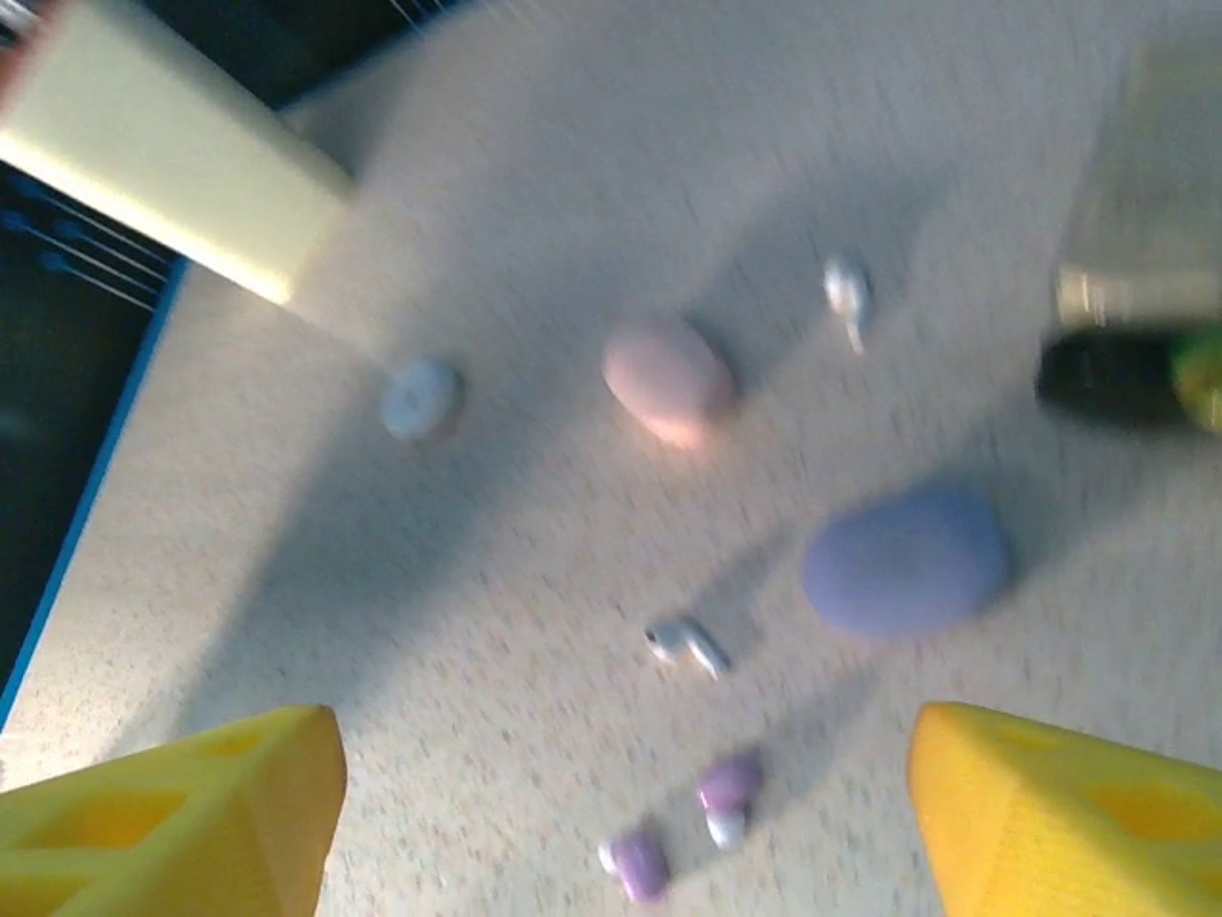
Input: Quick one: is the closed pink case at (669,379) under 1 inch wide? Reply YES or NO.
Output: NO
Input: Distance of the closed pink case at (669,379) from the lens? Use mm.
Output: 294
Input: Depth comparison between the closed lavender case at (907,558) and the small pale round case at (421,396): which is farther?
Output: small pale round case
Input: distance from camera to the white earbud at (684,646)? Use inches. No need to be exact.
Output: 11
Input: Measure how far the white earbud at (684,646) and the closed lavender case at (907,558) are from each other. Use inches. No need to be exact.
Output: 4
